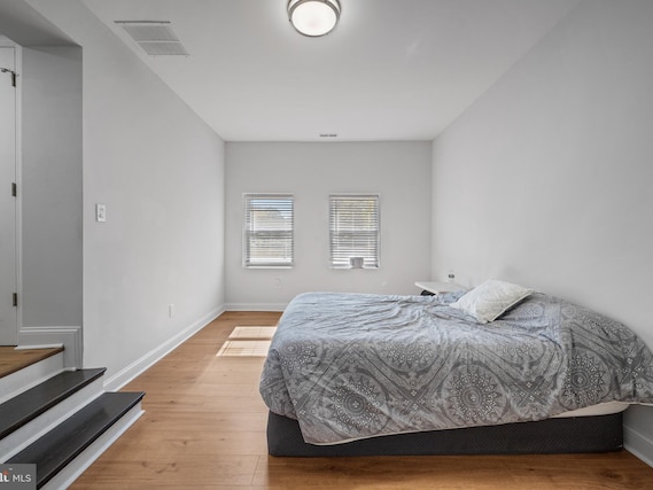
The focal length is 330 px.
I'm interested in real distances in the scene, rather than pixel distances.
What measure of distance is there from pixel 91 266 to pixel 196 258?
194 centimetres

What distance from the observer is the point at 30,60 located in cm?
221

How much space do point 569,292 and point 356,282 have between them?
3311 mm

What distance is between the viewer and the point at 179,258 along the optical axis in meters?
3.76

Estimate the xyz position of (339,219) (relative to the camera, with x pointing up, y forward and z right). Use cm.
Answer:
(41, 542, 20)

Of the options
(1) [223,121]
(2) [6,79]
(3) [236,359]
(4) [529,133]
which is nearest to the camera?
(2) [6,79]

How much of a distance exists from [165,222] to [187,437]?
2168 millimetres

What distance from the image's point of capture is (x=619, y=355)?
181 centimetres

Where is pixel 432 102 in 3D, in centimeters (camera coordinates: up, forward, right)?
(165, 384, 122)

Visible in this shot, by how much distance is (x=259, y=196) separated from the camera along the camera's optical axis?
543 centimetres

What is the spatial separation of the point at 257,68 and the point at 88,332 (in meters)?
2.60

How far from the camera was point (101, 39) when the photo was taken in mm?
2436

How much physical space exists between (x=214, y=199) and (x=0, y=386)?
3.38 metres

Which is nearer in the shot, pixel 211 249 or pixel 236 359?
pixel 236 359

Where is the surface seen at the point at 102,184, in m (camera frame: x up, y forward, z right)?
(0.46, 2.45, -1.68)

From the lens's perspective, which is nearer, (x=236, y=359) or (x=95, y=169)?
(x=95, y=169)

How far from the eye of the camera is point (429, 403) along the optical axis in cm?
174

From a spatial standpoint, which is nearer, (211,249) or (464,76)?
(464,76)

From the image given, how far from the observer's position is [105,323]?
8.10 ft

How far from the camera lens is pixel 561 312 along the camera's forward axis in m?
2.00

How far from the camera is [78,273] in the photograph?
2242mm

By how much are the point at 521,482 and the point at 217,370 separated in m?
2.41

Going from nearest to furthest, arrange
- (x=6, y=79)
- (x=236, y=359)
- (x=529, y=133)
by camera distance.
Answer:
(x=6, y=79)
(x=529, y=133)
(x=236, y=359)
